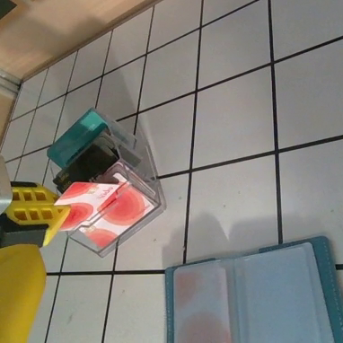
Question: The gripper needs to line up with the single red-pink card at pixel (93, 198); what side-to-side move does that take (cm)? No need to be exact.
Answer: 12 cm left

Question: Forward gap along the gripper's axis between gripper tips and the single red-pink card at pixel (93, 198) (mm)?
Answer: 215 mm

